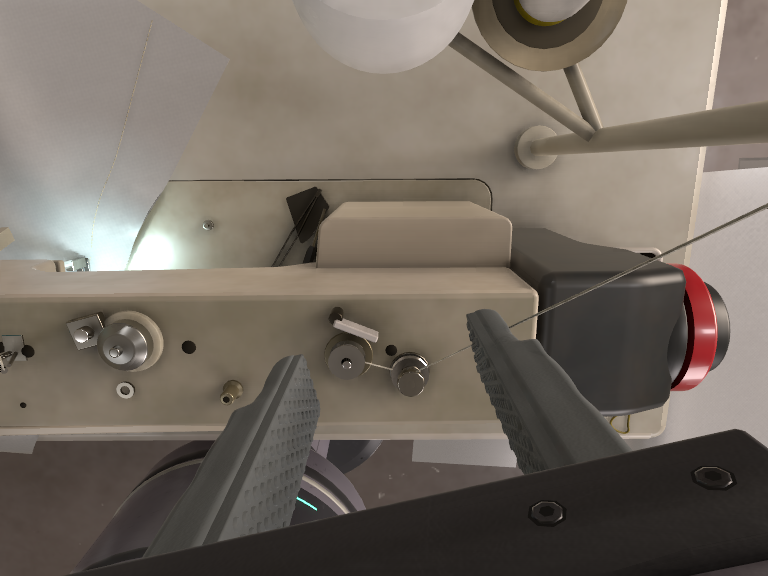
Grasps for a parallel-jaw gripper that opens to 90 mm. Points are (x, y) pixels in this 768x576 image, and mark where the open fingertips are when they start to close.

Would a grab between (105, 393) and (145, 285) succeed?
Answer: Yes

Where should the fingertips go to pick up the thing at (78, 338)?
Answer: [[101, 389], [136, 285]]

